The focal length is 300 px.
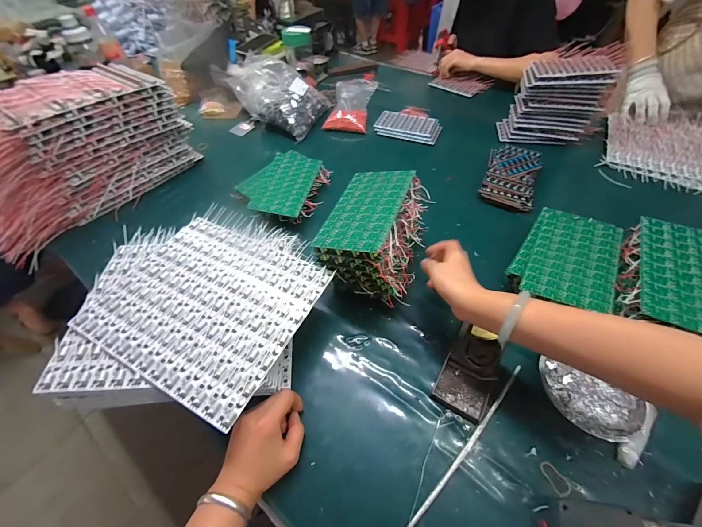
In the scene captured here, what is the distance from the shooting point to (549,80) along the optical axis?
2.266 feet

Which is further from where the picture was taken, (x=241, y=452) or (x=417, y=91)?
(x=417, y=91)

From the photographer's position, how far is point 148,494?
1.03 meters

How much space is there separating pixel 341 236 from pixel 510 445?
1.159 ft

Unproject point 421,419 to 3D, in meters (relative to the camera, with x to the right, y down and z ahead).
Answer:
(0.096, 0.211, 0.402)

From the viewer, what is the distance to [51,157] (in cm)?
56.0

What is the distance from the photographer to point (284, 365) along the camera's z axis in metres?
0.43

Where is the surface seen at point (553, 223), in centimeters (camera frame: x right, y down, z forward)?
(35.5, -7.0, 51.9)

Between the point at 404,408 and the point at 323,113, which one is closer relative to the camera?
the point at 404,408

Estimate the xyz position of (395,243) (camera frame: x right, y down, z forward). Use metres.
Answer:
(0.064, -0.028, 0.422)

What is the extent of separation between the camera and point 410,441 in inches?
15.06

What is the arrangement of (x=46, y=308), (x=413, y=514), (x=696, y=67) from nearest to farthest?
(x=413, y=514) → (x=696, y=67) → (x=46, y=308)

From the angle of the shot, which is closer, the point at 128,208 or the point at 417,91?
the point at 128,208

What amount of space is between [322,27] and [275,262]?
116.1 centimetres

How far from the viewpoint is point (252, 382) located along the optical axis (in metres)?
0.35

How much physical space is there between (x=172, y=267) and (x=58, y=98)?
42.8 centimetres

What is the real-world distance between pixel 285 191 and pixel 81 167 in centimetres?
40.8

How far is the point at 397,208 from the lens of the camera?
0.44m

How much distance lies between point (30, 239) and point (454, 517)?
2.799 feet

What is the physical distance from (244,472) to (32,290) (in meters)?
1.52

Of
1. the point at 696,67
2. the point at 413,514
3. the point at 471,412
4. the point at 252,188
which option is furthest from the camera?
the point at 696,67

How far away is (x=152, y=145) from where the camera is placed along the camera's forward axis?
0.70 meters

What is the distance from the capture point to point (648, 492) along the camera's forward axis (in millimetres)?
346
